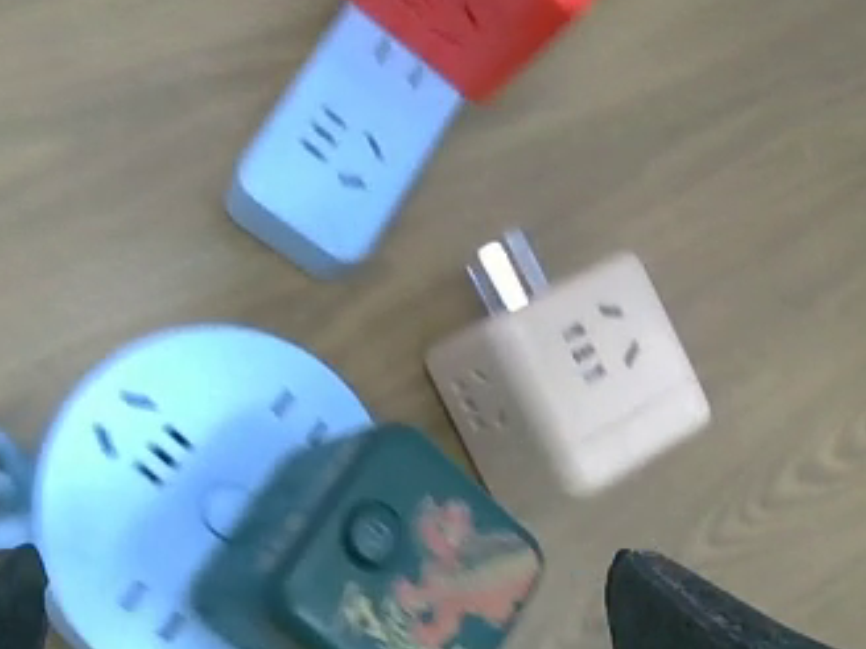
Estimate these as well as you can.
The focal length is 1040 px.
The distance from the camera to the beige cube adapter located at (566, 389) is 29 centimetres.
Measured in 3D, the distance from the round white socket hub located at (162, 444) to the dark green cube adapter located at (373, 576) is 8 centimetres.
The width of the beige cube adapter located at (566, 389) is 7 centimetres.
